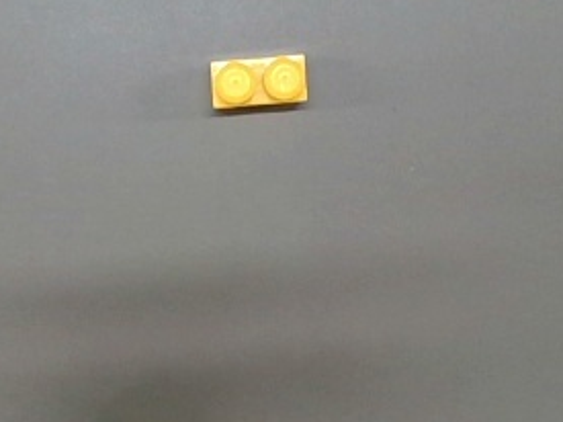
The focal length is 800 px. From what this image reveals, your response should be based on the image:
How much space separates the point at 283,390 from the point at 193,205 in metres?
0.154

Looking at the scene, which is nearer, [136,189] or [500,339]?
[136,189]

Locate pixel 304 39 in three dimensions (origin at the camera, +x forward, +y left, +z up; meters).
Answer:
(0.562, -0.014, 0.120)

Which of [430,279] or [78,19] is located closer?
[78,19]

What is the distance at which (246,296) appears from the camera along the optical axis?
58.5 cm

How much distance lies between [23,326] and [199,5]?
267 mm

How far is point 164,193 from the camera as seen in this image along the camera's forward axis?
0.568 m

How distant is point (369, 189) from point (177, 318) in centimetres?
16.8

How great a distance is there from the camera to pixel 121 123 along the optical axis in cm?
55.8

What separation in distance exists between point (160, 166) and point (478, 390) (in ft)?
0.945

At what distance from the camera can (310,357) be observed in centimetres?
59.6

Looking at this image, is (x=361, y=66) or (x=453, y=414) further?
(x=453, y=414)

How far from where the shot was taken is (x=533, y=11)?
57.5 cm

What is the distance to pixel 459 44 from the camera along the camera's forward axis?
0.573 meters

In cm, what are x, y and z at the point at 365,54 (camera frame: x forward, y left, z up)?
(56.8, -5.7, 11.0)

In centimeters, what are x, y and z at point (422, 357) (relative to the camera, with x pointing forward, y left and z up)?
(60.4, -10.2, -10.8)

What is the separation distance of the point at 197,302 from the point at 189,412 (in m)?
0.086

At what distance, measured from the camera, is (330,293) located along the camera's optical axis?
0.590m

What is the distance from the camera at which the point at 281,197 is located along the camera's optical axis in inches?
22.70

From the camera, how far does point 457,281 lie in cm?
59.8

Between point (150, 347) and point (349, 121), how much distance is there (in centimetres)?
21.9
